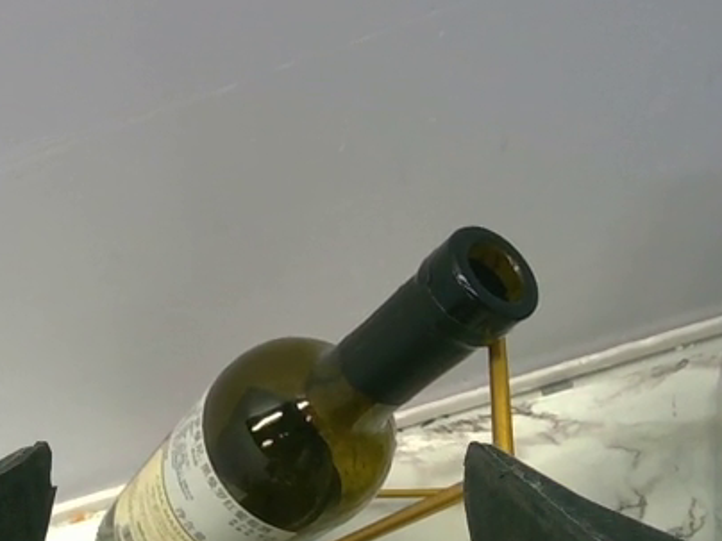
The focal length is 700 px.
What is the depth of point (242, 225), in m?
0.317
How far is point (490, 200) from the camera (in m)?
0.326
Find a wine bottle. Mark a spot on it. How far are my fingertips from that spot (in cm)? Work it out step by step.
Where the fingertips would meet: pixel (254, 465), depth ≈ 14.9 cm
Wine bottle: pixel (283, 449), depth ≈ 24.0 cm
Ahead = object depth - fingertip depth = 24.0 - 14.9 = 9.1 cm
Right of the fingertips ≈ 0.6 cm
Down from the fingertips ≈ 0.7 cm
Distance = sqrt(ahead^2 + right^2 + down^2) = sqrt(9.1^2 + 0.6^2 + 0.7^2) = 9.1 cm
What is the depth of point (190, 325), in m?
0.363
